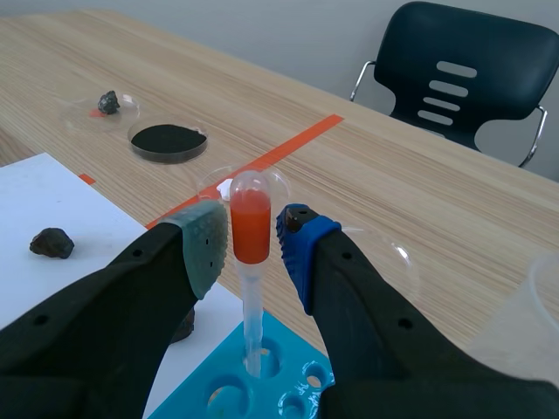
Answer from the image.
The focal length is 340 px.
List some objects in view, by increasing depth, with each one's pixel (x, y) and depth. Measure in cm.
blue tube rack: [294, 374], 14.5 cm
clear plastic cup: [521, 340], 17.1 cm
dark rock: [186, 327], 21.7 cm
dark rock: [51, 242], 25.1 cm
petri dish: [395, 264], 29.4 cm
white paper sheet: [37, 193], 30.7 cm
petri dish: [210, 185], 34.4 cm
black powder: [167, 142], 38.9 cm
petri dish: [171, 139], 39.5 cm
orange tape strip: [278, 153], 40.4 cm
dark rock: [108, 103], 41.9 cm
petri dish: [80, 113], 42.1 cm
black plastic chair: [450, 72], 96.0 cm

